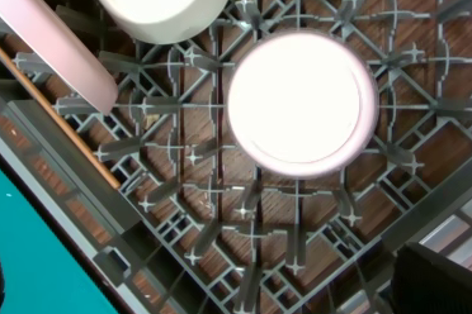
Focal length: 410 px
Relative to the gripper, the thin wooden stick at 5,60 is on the left.
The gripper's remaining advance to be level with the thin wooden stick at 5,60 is 33.2cm.
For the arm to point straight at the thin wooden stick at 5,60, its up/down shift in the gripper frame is 5.3cm down.
